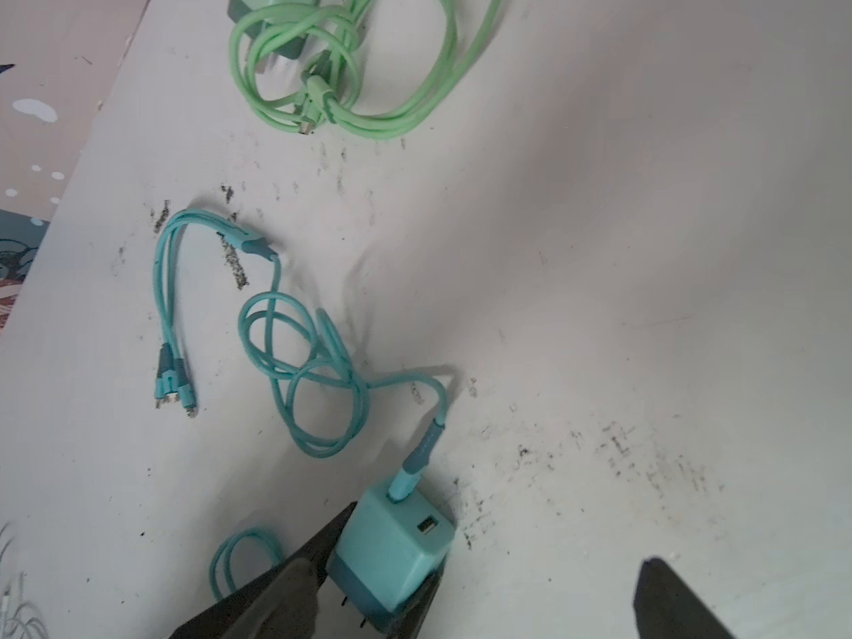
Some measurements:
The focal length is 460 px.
### From fingertips to the plug, what's the distance? (in cm) No need to be exact. Answer in JSON.
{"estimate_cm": 10}

